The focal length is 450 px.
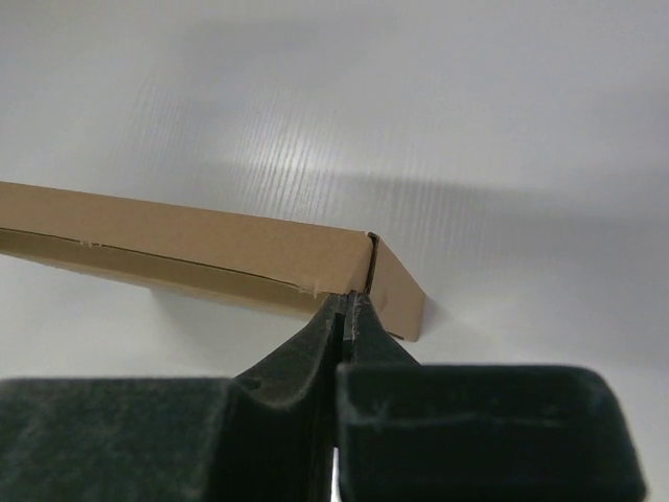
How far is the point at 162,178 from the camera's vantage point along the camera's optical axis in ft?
1.17

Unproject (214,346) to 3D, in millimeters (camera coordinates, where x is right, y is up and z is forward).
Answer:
(-80, -65, 314)

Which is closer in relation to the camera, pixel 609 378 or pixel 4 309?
pixel 609 378

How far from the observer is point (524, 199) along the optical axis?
0.26m

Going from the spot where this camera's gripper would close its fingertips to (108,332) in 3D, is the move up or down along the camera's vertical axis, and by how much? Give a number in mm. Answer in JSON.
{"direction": "down", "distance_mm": 41}

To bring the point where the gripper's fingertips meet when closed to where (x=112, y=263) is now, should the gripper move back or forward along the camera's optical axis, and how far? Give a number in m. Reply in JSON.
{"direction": "forward", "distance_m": 0.050}

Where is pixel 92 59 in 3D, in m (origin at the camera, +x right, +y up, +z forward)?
(-0.209, 0.167, 0.406)

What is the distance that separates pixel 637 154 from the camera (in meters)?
0.25

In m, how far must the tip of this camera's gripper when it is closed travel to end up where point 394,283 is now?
0.05

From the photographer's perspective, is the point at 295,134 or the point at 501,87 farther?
the point at 295,134

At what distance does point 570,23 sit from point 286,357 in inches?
11.60

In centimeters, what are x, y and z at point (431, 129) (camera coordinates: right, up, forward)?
(6.4, 8.0, 29.2)

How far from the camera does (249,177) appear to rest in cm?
33.0

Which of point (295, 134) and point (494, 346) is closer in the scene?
point (494, 346)

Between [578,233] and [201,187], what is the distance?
258 millimetres

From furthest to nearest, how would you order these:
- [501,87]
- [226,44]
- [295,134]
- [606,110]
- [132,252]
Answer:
[226,44]
[295,134]
[501,87]
[606,110]
[132,252]

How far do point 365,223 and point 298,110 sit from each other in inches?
3.95

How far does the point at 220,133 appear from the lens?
0.35m

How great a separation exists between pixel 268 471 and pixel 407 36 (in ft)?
1.05

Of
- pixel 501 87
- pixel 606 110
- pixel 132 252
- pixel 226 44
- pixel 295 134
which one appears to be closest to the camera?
pixel 132 252

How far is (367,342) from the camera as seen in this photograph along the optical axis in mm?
97

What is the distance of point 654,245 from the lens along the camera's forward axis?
0.778ft

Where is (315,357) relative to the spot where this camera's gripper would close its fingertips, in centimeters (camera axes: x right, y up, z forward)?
(-0.9, -0.3, -6.0)

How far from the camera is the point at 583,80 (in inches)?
10.48

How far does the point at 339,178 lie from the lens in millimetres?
307

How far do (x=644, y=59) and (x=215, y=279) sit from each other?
275 mm

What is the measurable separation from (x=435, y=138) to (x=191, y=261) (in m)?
0.18
